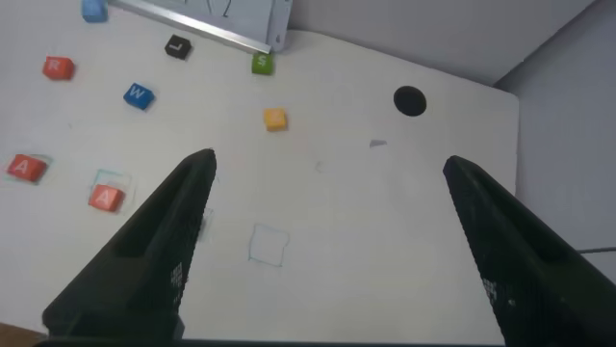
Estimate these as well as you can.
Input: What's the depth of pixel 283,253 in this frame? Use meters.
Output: 0.436 m.
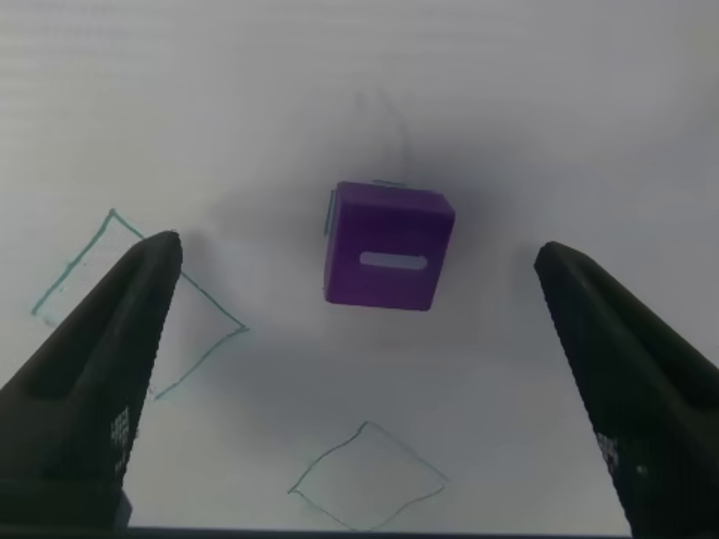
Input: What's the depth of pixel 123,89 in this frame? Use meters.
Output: 0.114 m.
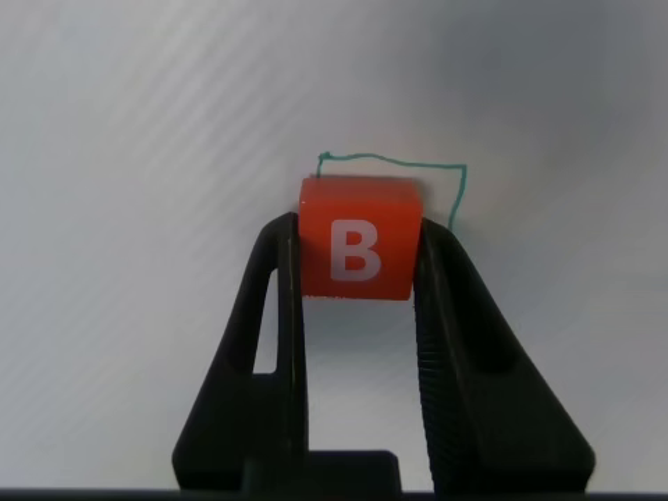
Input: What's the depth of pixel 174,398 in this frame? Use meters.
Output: 0.171 m.
